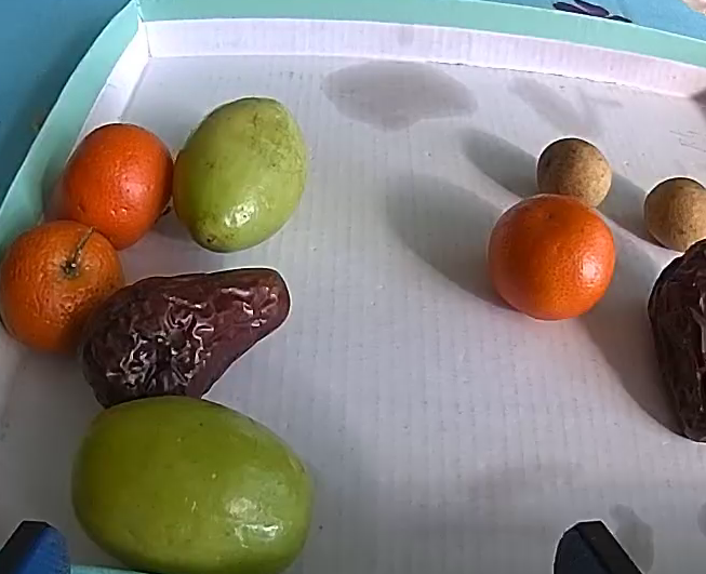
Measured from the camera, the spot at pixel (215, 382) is 0.171 m away.
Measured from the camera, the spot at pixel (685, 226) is 0.200 m away.
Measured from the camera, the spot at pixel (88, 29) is 0.298 m away.
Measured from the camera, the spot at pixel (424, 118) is 0.250 m away.
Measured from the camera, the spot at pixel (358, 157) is 0.233 m away.
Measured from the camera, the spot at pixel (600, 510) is 0.154 m away.
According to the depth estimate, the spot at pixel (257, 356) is 0.177 m from the camera.
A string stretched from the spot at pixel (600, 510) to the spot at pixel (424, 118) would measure 0.159 m.
